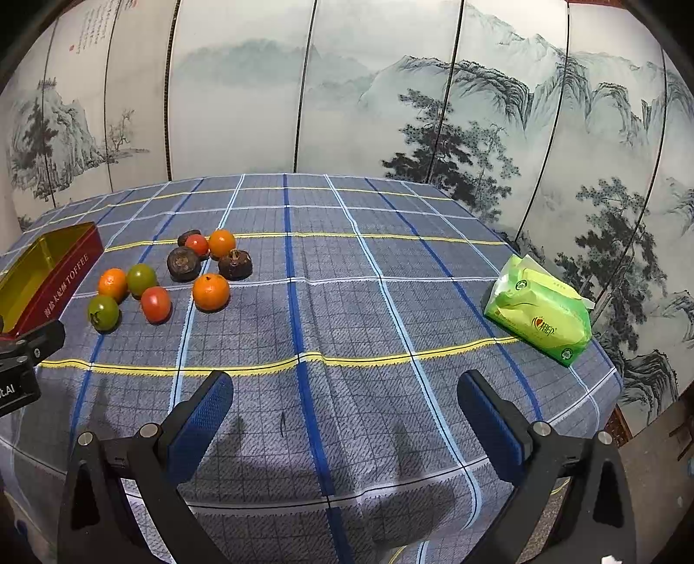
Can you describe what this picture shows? A robot's gripper fingers reach toward a table covered with a checked cloth, which holds small round fruits, a red and gold box and a green packet, with painted landscape panels behind.
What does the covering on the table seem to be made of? It seems to be made of woven fabric.
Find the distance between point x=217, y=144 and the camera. 76.6 centimeters
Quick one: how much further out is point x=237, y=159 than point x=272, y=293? 56.4 centimeters
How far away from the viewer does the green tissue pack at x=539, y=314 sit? 23.2 centimeters
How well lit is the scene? Evenly and fairly brightly lit.
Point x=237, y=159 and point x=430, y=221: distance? 74.3 centimeters
